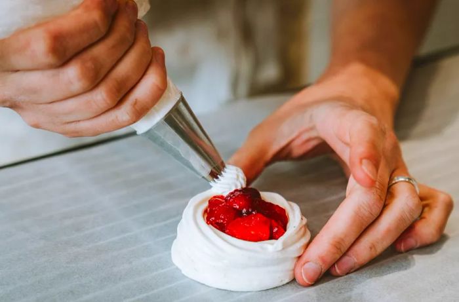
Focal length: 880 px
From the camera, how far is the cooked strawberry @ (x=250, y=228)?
0.559 metres

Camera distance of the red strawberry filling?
0.566 metres

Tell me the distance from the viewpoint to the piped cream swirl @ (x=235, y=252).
0.548 metres

